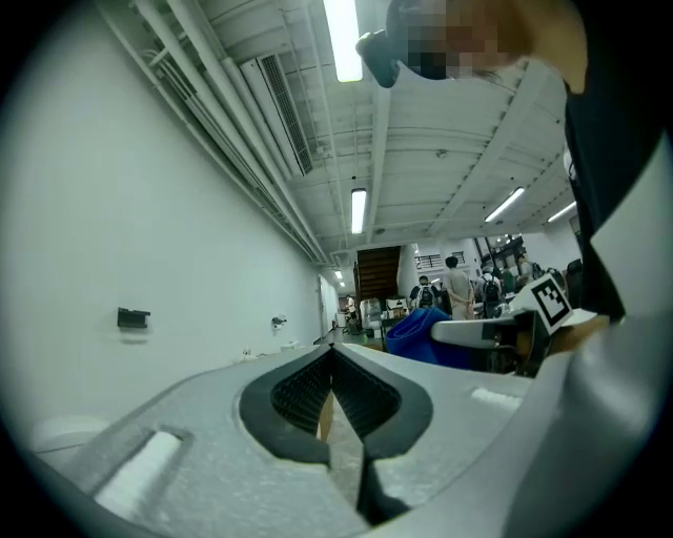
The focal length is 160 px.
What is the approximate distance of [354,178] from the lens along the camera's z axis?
83.61 inches

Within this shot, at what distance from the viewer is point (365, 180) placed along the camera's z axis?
218.1 centimetres

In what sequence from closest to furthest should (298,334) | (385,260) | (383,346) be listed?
1. (298,334)
2. (383,346)
3. (385,260)

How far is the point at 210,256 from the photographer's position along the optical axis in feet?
3.96

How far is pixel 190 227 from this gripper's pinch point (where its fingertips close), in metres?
1.48

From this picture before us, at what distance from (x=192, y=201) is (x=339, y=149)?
1.66 meters

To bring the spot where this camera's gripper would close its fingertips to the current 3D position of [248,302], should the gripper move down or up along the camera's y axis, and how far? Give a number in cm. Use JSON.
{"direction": "down", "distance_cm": 36.1}

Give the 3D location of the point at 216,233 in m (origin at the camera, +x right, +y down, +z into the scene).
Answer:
(-1.072, -0.299, 1.293)

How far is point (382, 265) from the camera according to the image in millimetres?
4340

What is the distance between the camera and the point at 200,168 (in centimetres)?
105.9

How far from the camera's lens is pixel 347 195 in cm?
248.6

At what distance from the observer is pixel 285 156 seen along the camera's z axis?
58.46 inches

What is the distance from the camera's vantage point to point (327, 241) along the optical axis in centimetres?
399.4

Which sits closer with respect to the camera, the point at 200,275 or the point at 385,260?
the point at 200,275

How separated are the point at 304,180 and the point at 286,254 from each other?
1384mm

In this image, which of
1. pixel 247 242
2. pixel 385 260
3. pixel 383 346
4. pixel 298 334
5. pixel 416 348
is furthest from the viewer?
pixel 385 260

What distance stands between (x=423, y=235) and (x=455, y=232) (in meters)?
0.95

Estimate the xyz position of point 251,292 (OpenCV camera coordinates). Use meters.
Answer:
(-0.920, 0.319, 1.740)

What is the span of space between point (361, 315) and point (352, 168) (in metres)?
4.12

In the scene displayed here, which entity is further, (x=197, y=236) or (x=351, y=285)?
(x=351, y=285)

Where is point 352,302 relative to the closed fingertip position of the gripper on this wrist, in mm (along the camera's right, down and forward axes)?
(672, 1063, 4627)

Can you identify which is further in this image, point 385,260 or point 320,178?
point 385,260

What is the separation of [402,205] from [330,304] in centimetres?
340.0

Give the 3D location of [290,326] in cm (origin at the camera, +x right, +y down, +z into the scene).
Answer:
(-69.3, 106.5, 263.6)

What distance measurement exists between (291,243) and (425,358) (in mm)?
3284

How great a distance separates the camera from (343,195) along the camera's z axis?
247.9 cm

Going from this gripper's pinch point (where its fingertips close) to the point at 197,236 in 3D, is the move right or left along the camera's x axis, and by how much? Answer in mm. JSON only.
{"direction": "left", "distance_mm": 1100}
